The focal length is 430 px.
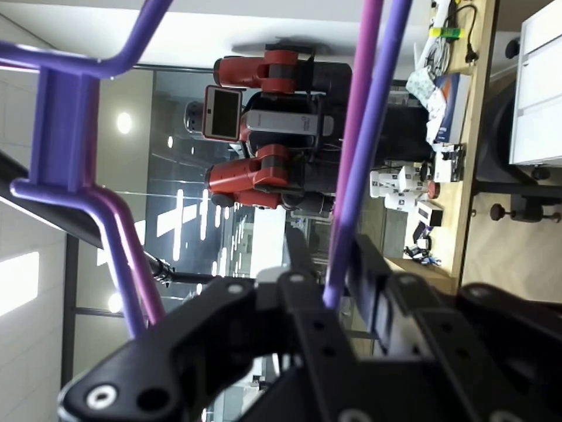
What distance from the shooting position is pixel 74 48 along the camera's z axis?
2.54 m

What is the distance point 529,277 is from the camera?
216.1cm

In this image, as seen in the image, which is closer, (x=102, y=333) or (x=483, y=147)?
(x=483, y=147)

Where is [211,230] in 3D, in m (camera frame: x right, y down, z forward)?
(-0.718, 0.202, 4.376)

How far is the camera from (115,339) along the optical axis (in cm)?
300.9

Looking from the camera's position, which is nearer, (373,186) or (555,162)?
(555,162)

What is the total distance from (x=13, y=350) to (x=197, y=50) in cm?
198.2

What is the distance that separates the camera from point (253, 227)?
2.97 meters

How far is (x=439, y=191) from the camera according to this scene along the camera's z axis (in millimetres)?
1663

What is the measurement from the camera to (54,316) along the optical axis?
2.73m

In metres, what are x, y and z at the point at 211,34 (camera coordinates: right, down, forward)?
(-0.353, -0.890, 2.155)

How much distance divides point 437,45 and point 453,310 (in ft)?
5.92

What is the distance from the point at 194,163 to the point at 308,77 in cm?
234.4

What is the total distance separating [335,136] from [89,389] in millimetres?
2148

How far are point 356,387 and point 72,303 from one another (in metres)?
3.24

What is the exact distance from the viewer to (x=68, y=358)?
2.86 meters

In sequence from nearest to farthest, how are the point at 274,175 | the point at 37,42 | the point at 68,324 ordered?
the point at 274,175, the point at 37,42, the point at 68,324

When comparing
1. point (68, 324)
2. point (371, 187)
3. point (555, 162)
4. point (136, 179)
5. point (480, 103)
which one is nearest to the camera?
point (555, 162)

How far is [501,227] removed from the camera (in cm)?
242.1

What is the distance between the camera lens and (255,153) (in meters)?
2.27

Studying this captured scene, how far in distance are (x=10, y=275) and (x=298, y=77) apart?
1775 mm

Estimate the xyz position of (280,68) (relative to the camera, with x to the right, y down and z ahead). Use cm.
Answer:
(-0.8, -69.9, 212.2)

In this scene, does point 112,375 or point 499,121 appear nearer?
point 112,375
